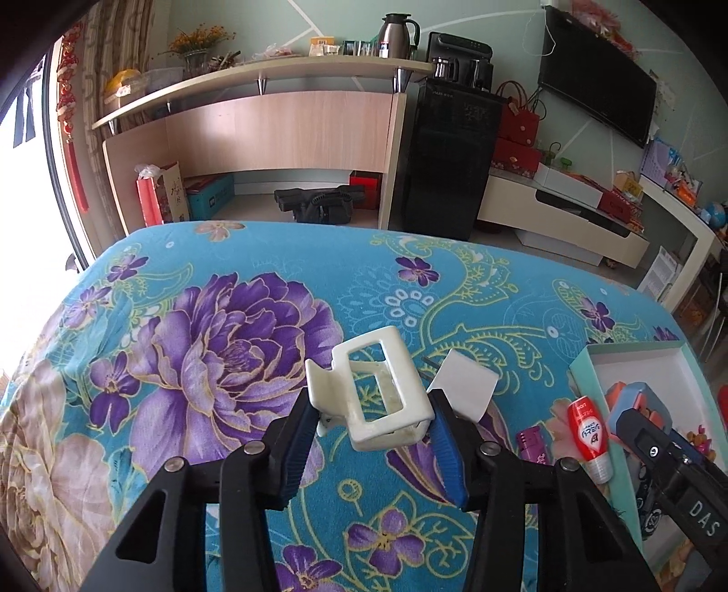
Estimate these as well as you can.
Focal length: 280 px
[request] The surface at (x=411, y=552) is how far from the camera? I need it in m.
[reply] I'd estimate 0.116 meters.
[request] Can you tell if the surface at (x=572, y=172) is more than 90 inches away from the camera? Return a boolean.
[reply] False
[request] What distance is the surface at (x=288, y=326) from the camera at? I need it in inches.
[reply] Somewhere near 8.8 inches.
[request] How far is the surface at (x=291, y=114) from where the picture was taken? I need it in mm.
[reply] Close to 971 millimeters.
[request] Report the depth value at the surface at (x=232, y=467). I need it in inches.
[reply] Roughly 2.5 inches from the viewpoint.
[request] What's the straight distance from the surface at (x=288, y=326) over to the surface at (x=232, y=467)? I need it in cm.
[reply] About 16.7 centimeters apart.
